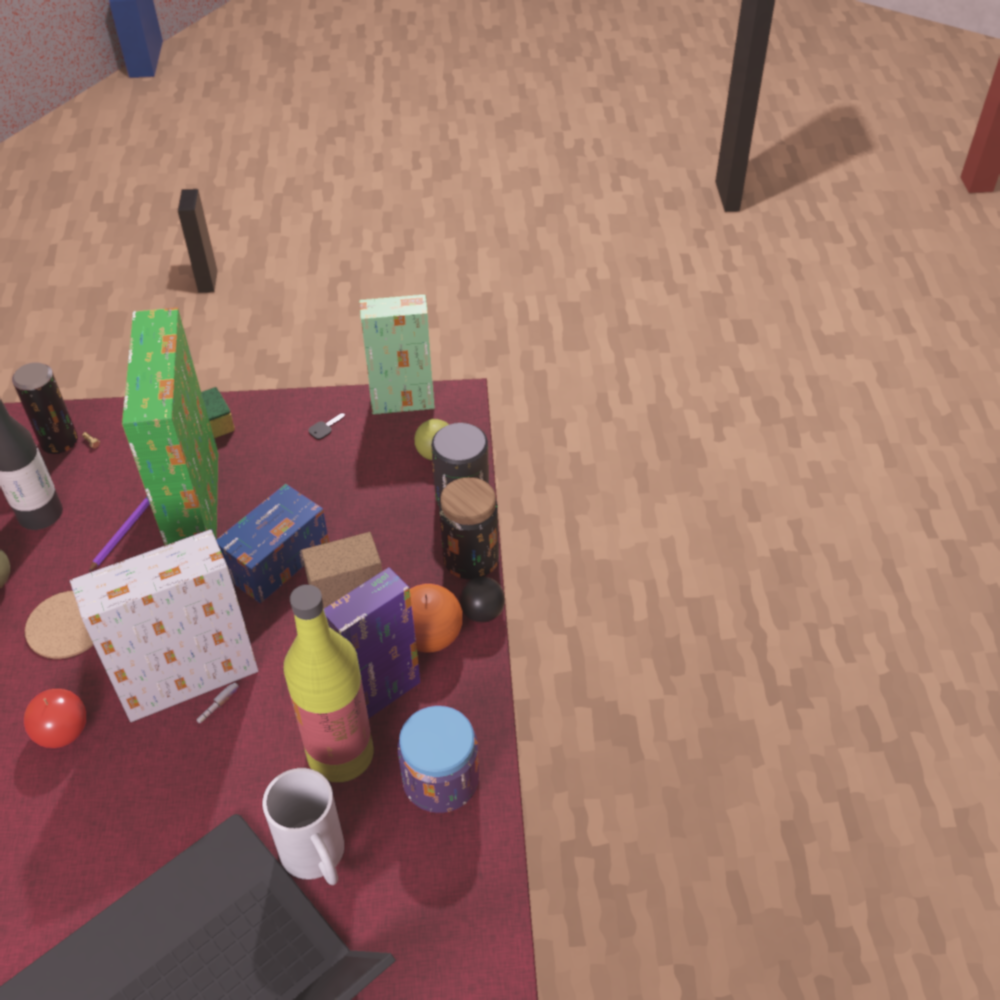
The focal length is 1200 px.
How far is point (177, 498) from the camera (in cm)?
146.2
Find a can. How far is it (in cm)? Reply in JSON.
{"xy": [458, 455], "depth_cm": 153.6}
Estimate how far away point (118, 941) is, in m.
1.23
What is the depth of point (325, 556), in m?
1.45
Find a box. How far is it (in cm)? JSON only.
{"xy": [170, 427], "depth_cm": 137.2}
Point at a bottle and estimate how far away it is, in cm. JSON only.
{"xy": [327, 692], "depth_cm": 121.7}
